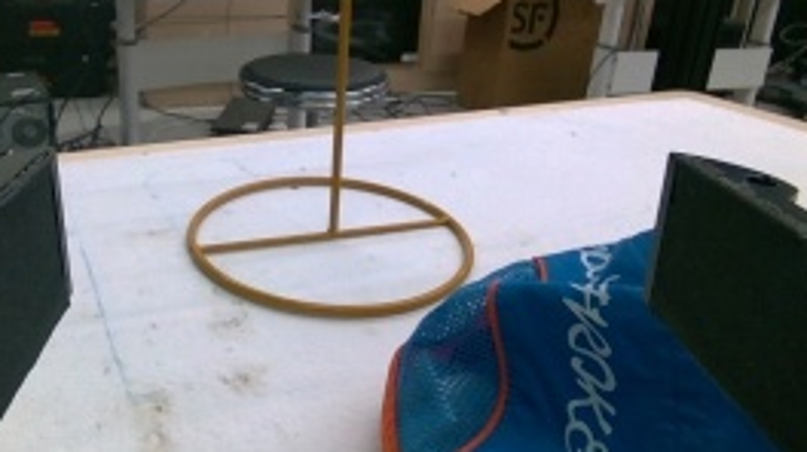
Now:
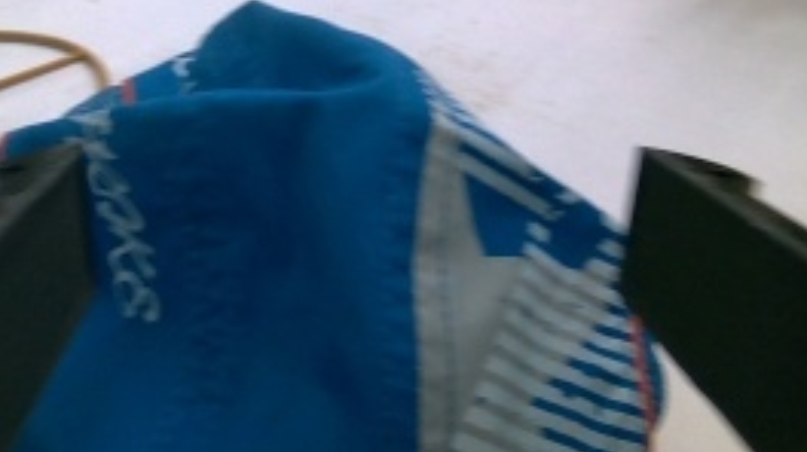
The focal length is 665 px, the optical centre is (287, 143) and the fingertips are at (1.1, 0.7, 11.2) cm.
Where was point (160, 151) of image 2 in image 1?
[660, 331]
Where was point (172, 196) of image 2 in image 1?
[658, 370]
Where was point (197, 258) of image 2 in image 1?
[670, 430]
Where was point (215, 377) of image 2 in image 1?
out of view
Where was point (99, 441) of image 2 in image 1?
out of view
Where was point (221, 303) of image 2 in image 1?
out of view
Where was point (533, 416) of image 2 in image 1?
out of view
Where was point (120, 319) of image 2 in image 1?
out of view
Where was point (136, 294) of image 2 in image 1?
[588, 444]
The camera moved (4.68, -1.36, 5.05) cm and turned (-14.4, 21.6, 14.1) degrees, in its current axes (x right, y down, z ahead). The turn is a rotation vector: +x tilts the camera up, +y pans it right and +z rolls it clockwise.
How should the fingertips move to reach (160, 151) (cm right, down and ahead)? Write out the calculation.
Same point in image 1: (660, 331)
Lens distortion: small
Corrected for the turn = (660, 331) rotated by (14.4, -21.6, -14.1) degrees = (383, 93)
Parallax in x = 383 - 160 = 223 px
Pixels from centre = 383 - 287 = 96 px
Depth = (focal length · move right - pixels from centre · move ahead) / parallax = (665 · 4.68 - 96 · 5.05) / 223 = (3112.2 - 484.8) / 223 = 2627.4 / 223 = 11.8 cm
Right of the camera = (x - centre x) · depth / focal length = (160 - 287) · 11.8 / 665 = -2.3 cm
Down from the camera = (y - centre y) · depth / focal length = (151 - 143) · 11.8 / 665 = 0.1 cm
From the fingertips = (right, down, depth) - fingertips = (-2.3, 0.1, 11.8) - (1.1, 0.7, 11.2) = (-3.4, -0.6, 0.6) cm
Between the fingers? maybe
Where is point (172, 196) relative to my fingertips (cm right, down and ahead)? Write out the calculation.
Same point in image 1: (658, 370)
Lens distortion: small
Corrected for the turn = (658, 370) rotated by (14.4, -21.6, -14.1) degrees = (386, 125)
Parallax in x = 386 - 172 = 214 px
Pixels from centre = 386 - 287 = 99 px
Depth = (focal length · move right - pixels from centre · move ahead) / parallax = (665 · 4.68 - 99 · 5.05) / 214 = (3112.2 - 499.95) / 214 = 2612.25 / 214 = 12.2 cm
Right of the camera = (x - centre x) · depth / focal length = (172 - 287) · 12.2 / 665 = -2.1 cm
Down from the camera = (y - centre y) · depth / focal length = (196 - 143) · 12.2 / 665 = 1.0 cm
From the fingertips = (right, down, depth) - fingertips = (-2.1, 1.0, 12.2) - (1.1, 0.7, 11.2) = (-3.2, 0.3, 1.0) cm
Between the fingers? maybe
